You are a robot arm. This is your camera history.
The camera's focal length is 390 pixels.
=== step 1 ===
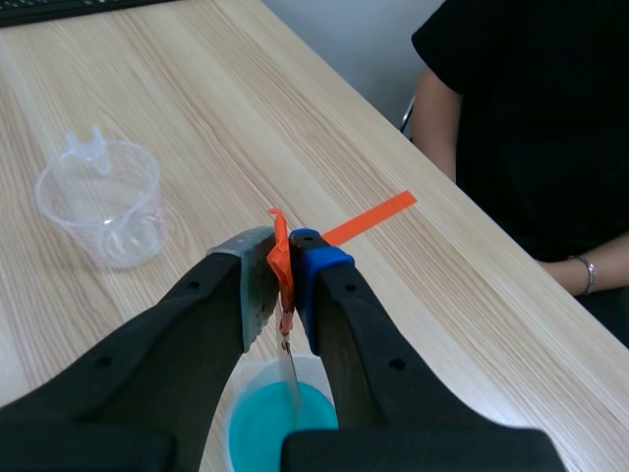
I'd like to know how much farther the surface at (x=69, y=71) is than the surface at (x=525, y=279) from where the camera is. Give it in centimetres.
about 7.2 centimeters
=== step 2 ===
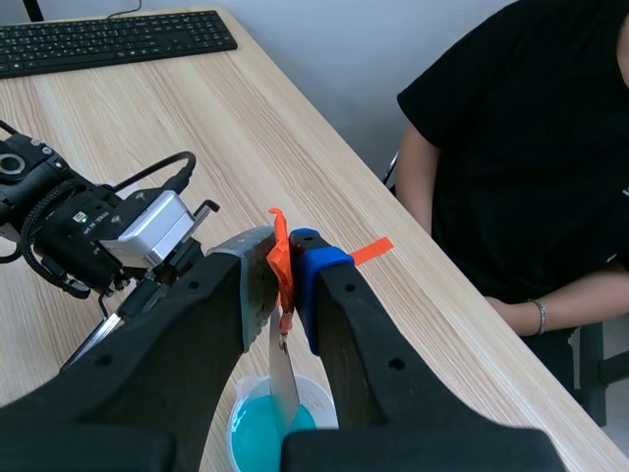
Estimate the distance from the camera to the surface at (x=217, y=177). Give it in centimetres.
about 55.2 centimeters
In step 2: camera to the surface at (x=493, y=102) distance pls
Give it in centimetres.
about 63.4 centimeters
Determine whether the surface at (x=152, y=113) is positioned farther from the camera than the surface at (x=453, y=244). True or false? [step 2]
false
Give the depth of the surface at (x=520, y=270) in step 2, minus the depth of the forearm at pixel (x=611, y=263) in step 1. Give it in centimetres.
10.1 centimeters
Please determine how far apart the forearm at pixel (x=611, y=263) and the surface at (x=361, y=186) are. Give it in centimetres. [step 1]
about 41.5 centimeters
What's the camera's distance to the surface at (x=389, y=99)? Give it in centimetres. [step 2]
about 95.2 centimeters
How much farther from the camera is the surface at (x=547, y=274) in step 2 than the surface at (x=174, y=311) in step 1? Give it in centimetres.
59.6 centimeters
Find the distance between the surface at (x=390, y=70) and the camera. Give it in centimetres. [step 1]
about 89.3 centimeters
